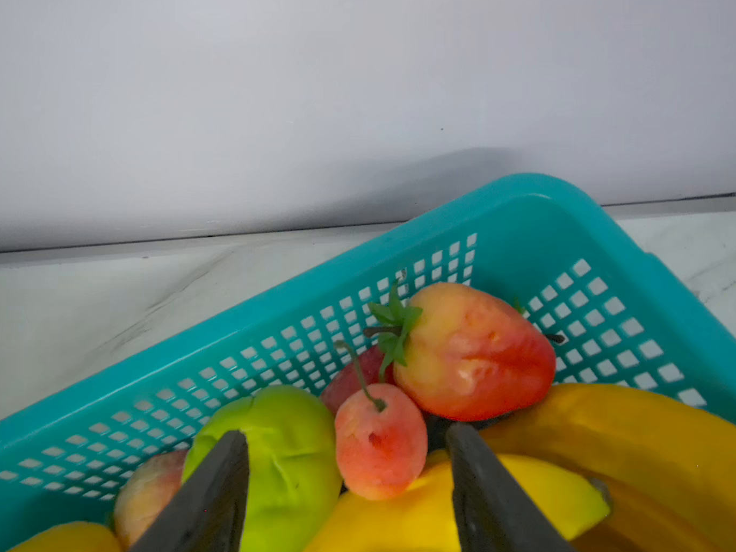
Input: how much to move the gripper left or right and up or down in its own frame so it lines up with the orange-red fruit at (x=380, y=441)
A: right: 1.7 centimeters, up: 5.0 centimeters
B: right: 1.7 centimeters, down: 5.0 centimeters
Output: B
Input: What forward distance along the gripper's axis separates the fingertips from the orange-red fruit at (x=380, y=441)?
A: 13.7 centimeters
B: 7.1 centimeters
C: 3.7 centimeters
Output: C
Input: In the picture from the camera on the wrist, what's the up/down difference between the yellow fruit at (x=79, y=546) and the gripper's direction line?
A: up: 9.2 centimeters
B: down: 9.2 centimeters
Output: B
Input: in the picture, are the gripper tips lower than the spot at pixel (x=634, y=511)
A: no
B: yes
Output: A
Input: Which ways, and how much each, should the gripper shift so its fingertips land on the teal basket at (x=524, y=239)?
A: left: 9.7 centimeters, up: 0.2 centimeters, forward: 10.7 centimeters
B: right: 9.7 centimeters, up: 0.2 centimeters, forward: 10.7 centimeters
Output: B
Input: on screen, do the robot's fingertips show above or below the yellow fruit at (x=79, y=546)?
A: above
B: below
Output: A
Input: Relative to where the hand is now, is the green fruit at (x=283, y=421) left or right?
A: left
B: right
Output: A
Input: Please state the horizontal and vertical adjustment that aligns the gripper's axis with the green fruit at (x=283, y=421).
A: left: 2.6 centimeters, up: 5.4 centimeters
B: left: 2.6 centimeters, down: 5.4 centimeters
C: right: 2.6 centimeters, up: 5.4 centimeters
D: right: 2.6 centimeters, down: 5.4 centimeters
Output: B
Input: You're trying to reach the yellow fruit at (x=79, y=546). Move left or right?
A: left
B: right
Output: A
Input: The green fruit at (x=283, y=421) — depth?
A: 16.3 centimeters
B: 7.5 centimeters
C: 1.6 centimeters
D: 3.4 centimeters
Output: A
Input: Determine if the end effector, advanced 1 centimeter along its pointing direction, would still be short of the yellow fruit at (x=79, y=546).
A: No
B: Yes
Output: B
